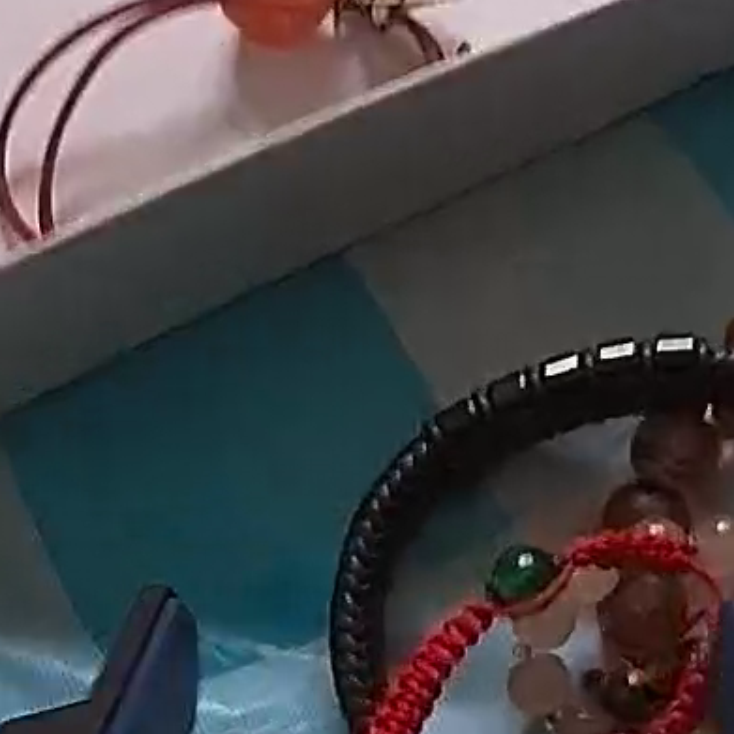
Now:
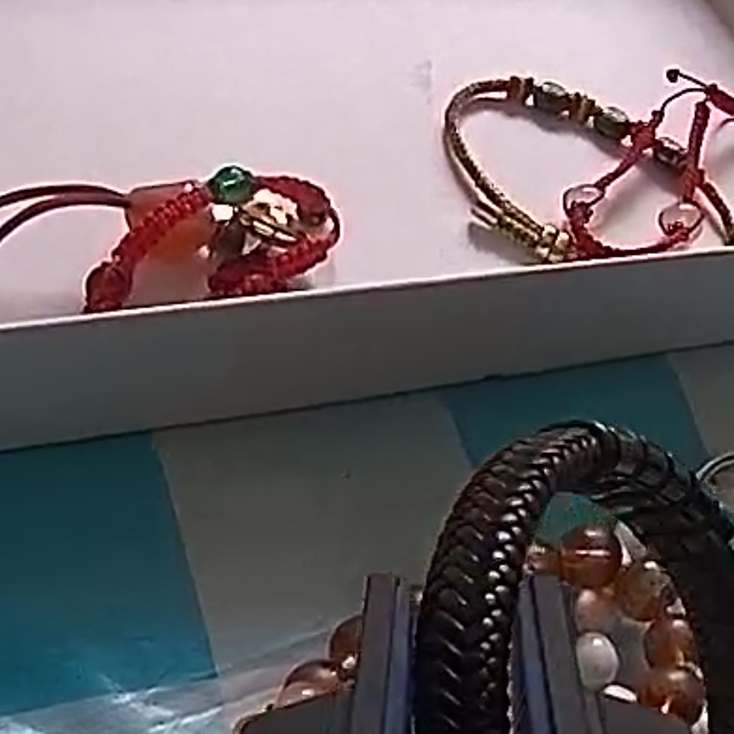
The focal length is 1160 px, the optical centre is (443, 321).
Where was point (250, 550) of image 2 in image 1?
[501, 364]
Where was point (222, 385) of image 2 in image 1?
[414, 178]
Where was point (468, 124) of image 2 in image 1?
out of view
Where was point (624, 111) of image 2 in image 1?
out of view
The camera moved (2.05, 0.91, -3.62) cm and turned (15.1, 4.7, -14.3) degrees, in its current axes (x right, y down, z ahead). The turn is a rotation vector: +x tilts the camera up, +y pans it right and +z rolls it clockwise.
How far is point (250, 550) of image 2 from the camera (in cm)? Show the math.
Same point in image 1: (501, 364)
Lens distortion: small
Corrected for the turn = (501, 364) rotated by (-15.1, -4.7, 14.3) degrees = (354, 679)
Disparity in y = 679 - 550 = 129 px
Pixels from centre = 679 - 321 = 358 px
Depth = (focal length · move down - pixels from centre · move ahead) / disparity = (1160 · 0.91 - 358 · (-3.62)) / 129 = (1055.6 - (-1295.96)) / 129 = 2351.56 / 129 = 18.2 cm
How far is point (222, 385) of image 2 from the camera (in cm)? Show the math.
Same point in image 1: (414, 178)
Lens distortion: small
Corrected for the turn = (414, 178) rotated by (-15.1, -4.7, 14.3) degrees = (317, 468)
Disparity in x = 317 - 222 = 95 px
Pixels from centre = 317 - 443 = -126 px
Depth = (focal length · move right - pixels from centre · move ahead) / disparity = (1160 · 2.05 - (-126) · (-3.62)) / 95 = (2378 - 456.12) / 95 = 1921.88 / 95 = 20.2 cm
